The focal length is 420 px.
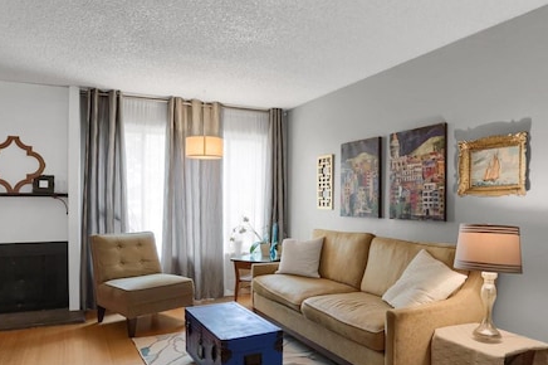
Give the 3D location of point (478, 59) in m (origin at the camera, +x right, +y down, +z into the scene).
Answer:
(1.57, -0.94, 3.20)

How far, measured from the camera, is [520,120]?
2875 mm

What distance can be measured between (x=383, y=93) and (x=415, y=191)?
110 centimetres

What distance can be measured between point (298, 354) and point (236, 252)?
2009mm

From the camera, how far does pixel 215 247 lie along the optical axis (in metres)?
5.56

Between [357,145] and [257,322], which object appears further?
[357,145]

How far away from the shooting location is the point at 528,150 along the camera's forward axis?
2819 mm

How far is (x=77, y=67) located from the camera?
419 centimetres

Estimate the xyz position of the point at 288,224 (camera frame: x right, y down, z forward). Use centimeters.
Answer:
(21, 61, 599)

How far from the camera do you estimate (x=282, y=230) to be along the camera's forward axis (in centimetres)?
591

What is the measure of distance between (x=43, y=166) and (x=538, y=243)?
491 cm

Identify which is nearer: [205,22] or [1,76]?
[205,22]

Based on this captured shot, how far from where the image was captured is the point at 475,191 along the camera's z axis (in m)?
3.16

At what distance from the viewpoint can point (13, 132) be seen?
4.79 m

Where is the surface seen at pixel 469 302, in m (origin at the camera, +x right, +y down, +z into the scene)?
(1.33, 0.82, 2.79)

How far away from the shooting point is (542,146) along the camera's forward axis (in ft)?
8.98

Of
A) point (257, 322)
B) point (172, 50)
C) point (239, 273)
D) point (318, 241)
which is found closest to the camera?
point (257, 322)

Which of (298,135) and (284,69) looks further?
(298,135)

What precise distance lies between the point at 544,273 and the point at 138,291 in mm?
3376

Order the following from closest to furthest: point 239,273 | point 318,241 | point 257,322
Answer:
point 257,322
point 318,241
point 239,273

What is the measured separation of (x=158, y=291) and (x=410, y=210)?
2.54 m

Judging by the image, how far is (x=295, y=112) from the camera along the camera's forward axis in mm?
5901

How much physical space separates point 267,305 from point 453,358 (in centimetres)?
205
